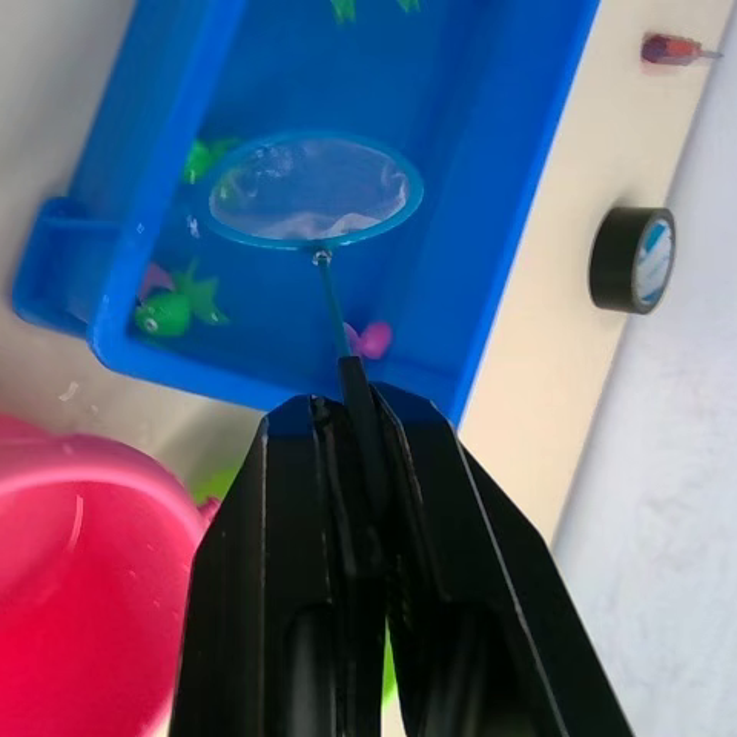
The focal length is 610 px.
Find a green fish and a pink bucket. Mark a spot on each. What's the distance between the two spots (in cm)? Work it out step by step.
Green fish: at (165, 313), depth ≈ 22.1 cm
Pink bucket: at (5, 561), depth ≈ 20.5 cm
Gap across the image ≈ 10.0 cm
Depth gap = 22.1 − 20.5 = 1.6 cm
Distance = √(gap across the image² + depth gap²) = √(10.0² + 1.6²) = 10.1 cm
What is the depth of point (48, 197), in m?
0.204
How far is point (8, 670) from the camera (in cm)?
19.1
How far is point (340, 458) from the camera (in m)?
0.074
